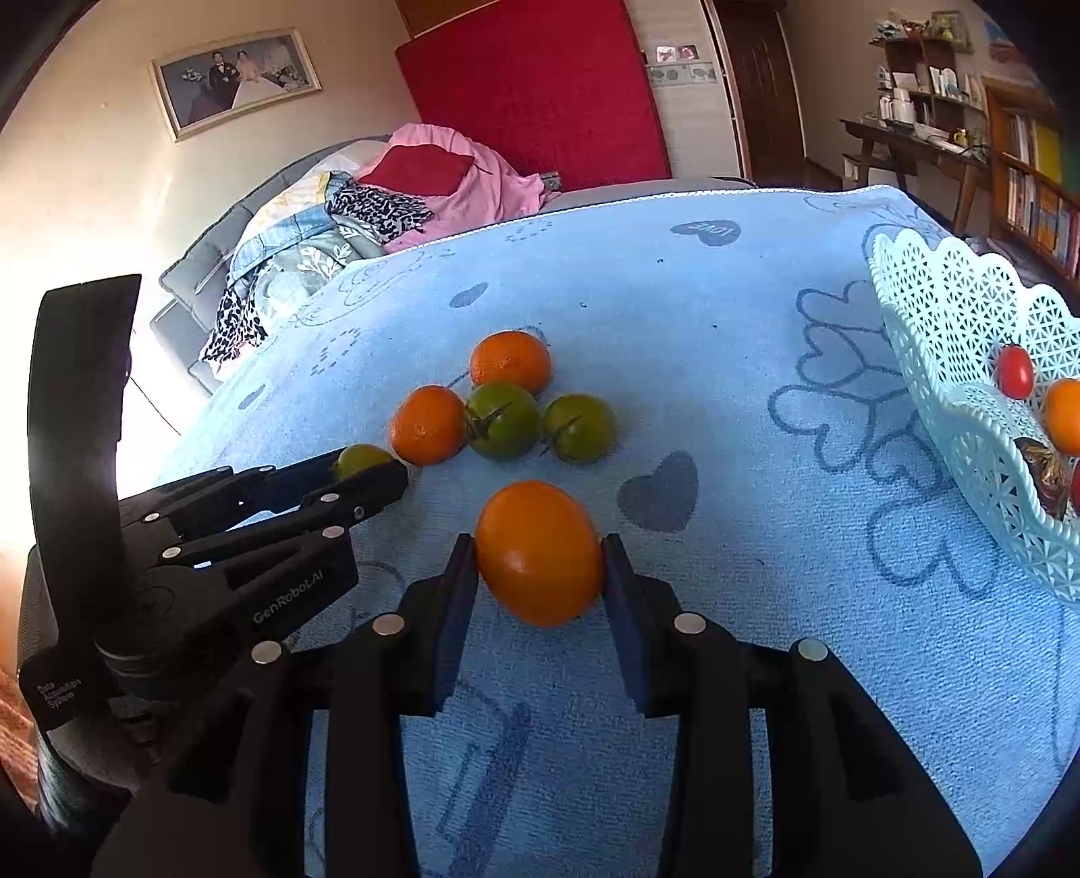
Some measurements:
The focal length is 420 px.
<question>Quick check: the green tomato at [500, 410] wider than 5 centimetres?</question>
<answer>No.</answer>
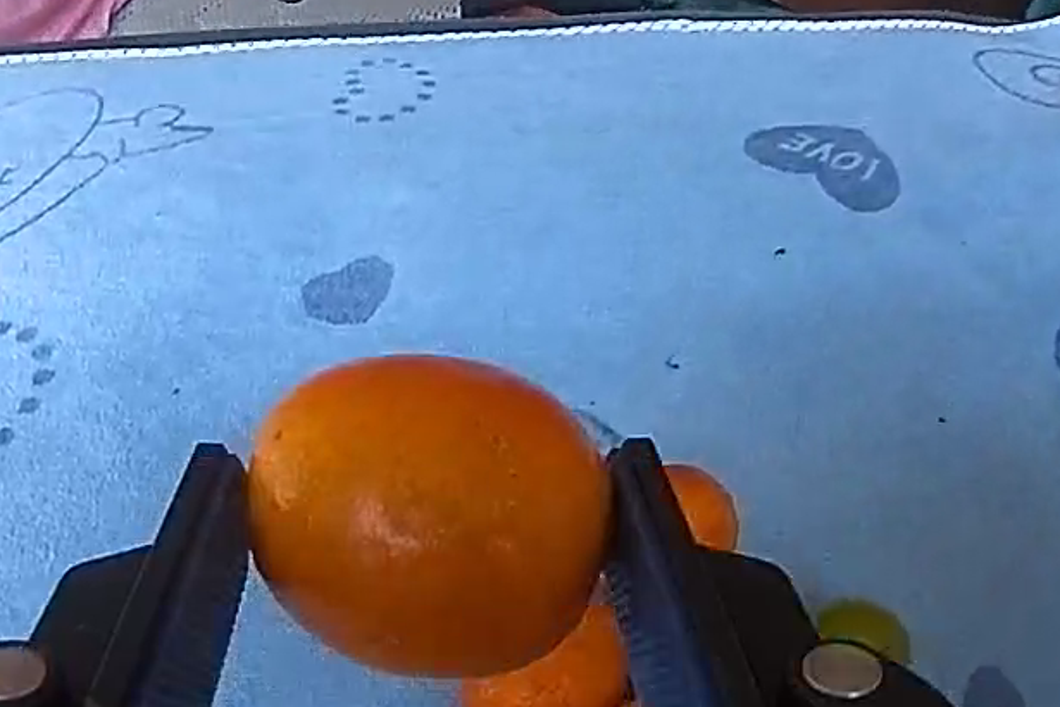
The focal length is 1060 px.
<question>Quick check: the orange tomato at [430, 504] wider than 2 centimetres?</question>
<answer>Yes.</answer>
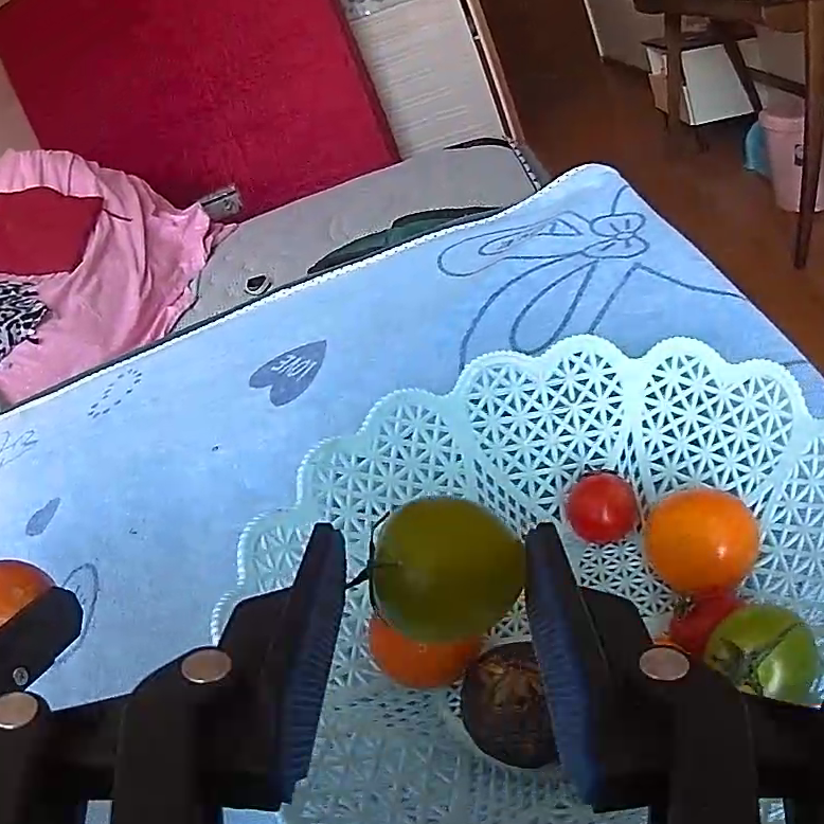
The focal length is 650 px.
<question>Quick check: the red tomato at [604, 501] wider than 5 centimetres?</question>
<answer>No.</answer>
